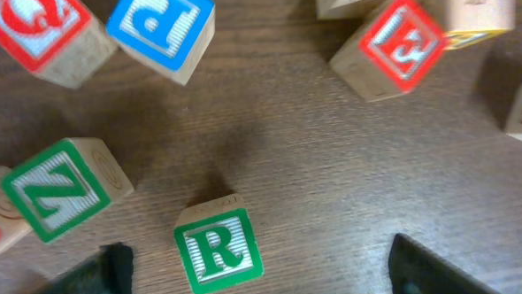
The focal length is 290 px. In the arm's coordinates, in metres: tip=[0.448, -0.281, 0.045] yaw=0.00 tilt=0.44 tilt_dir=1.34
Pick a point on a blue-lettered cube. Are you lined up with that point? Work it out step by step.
Blue-lettered cube: at (159, 25)
Where the gripper would land: (243, 238)
Gap right in the picture ≈ -0.032 m
Gap up in the picture ≈ 0.082 m
Picture right, in the arm's axes = (cos(yaw), sin(yaw)) = (cos(0.00), sin(0.00)) = (1.000, 0.000)
Picture up, in the arm's axes = (-sin(yaw), cos(yaw)) = (0.000, 1.000)
Move = gap right × picture right + gap up × picture up = -0.032 × (1.000, 0.000) + 0.082 × (0.000, 1.000) = (-0.032, 0.082) m
Goal = tip + move = (0.448, -0.281) + (-0.032, 0.082) = (0.416, -0.199) m
Distance to move = √((-0.032)² + 0.082²) = 0.088 m
Lined up (within 0.02 m)? 0.088 ≥ 0.02, so no
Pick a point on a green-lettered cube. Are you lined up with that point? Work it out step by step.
Green-lettered cube: at (67, 184)
Where the gripper would land: (243, 238)
Gap right in the picture ≈ -0.066 m
Gap up in the picture ≈ 0.022 m
Picture right, in the arm's axes = (cos(yaw), sin(yaw)) = (cos(0.00), sin(0.00)) = (1.000, 0.000)
Picture up, in the arm's axes = (-sin(yaw), cos(yaw)) = (0.000, 1.000)
Move = gap right × picture right + gap up × picture up = -0.066 × (1.000, 0.000) + 0.022 × (0.000, 1.000) = (-0.066, 0.022) m
Goal = tip + move = (0.448, -0.281) + (-0.066, 0.022) = (0.382, -0.259) m
Distance to move = √((-0.066)² + 0.022²) = 0.070 m
Lined up (within 0.02 m)? 0.070 ≥ 0.02, so no
